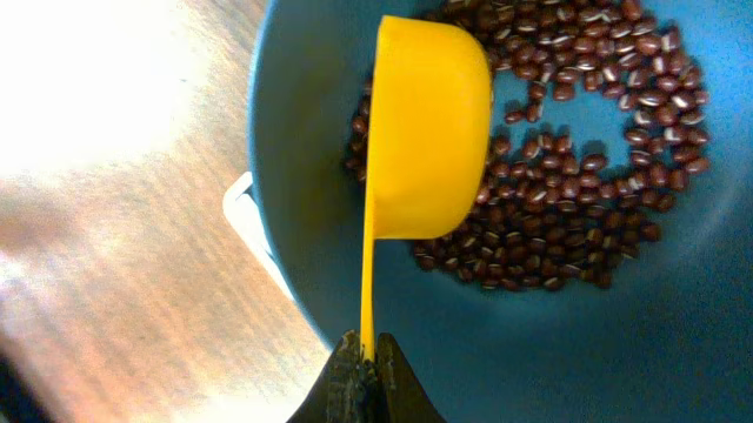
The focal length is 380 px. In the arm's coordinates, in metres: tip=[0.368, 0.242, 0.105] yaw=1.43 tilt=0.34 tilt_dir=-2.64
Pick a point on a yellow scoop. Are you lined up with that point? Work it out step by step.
Yellow scoop: at (432, 80)
Spot straight below the gripper: (401, 283)
Offset right in the image ≈ 0.012 m
Offset up in the image ≈ 0.068 m
Image right, in the arm's axes = (cos(yaw), sin(yaw)) = (cos(1.43), sin(1.43)) = (0.140, 0.990)
Image up, in the arm's axes = (-sin(yaw), cos(yaw)) = (-0.990, 0.140)
Move = offset right * image right + offset up * image up = 0.012 * (0.140, 0.990) + 0.068 * (-0.990, 0.140) = (-0.066, 0.021) m
Target = tip + move = (0.368, 0.242) + (-0.066, 0.021) = (0.302, 0.263) m
Length of the move = sqrt((-0.066)^2 + 0.021^2) = 0.069 m
Lined up (within 0.02 m)? 0.069 >= 0.02, so no
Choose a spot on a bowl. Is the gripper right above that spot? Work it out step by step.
Bowl: at (631, 353)
Spot straight below the gripper: (401, 283)
Offset right in the image ≈ 0.077 m
Offset up in the image ≈ -0.016 m
Image right, in the arm's axes = (cos(yaw), sin(yaw)) = (cos(1.43), sin(1.43)) = (0.140, 0.990)
Image up, in the arm's axes = (-sin(yaw), cos(yaw)) = (-0.990, 0.140)
Move = offset right * image right + offset up * image up = 0.077 * (0.140, 0.990) + (-0.016) * (-0.990, 0.140) = (0.027, 0.074) m
Target = tip + move = (0.368, 0.242) + (0.027, 0.074) = (0.395, 0.316) m
Length of the move = sqrt(0.027^2 + 0.074^2) = 0.079 m
Lined up (within 0.02 m)? 0.079 >= 0.02, so no
